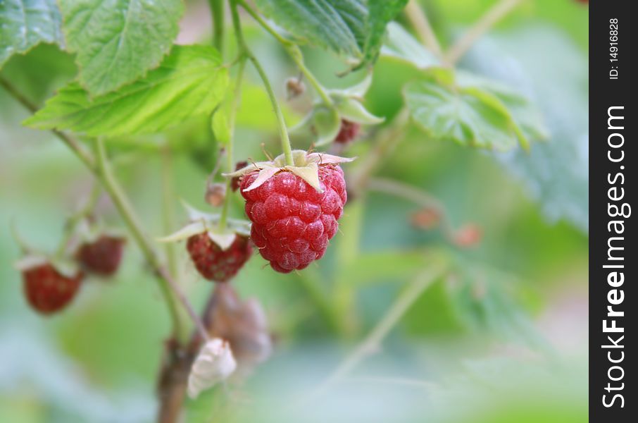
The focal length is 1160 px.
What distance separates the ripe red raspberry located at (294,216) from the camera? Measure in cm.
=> 19.9 cm
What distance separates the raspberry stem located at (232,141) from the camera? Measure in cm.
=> 21.6 cm
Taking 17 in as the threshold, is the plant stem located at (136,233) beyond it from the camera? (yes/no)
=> no
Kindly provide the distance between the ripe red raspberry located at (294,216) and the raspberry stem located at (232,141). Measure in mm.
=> 25 mm
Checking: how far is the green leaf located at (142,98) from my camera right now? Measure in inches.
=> 8.5 in
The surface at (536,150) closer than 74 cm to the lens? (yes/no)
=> yes
